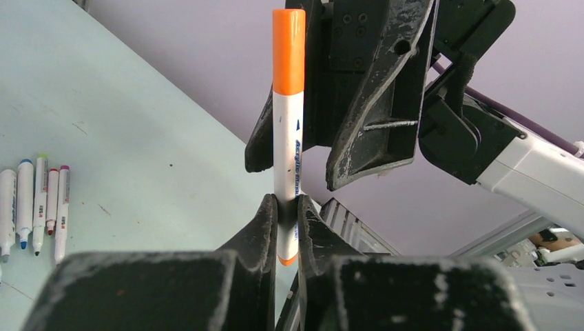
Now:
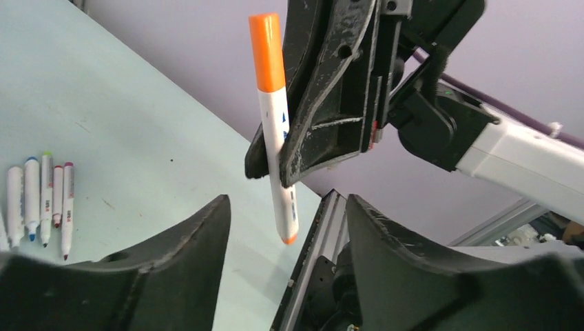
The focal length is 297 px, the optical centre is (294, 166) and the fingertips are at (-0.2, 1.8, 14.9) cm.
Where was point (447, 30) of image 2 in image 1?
[474, 38]
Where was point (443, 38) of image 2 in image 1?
[469, 47]
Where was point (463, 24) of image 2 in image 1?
[491, 33]
